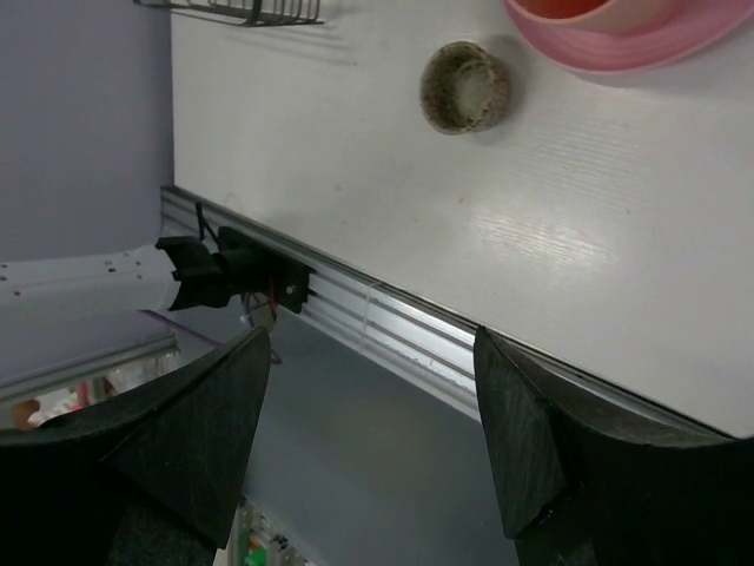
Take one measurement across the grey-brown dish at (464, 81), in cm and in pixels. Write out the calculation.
True size ≈ 7.5 cm
Opposite edges: (421, 87), (509, 87)
Size in the image = 509 - 421 = 88 px
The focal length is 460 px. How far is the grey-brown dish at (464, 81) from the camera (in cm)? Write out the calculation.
Distance from the camera = focal length · true size / size in the image = 460 · 7.5 / 88 = 39.2 cm
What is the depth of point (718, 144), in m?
0.307
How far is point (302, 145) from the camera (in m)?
0.566
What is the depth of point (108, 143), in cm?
72.4
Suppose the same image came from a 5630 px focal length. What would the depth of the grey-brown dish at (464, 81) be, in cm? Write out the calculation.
Distance from the camera = focal length · true size / size in the image = 5630 · 7.5 / 88 = 479.8 cm
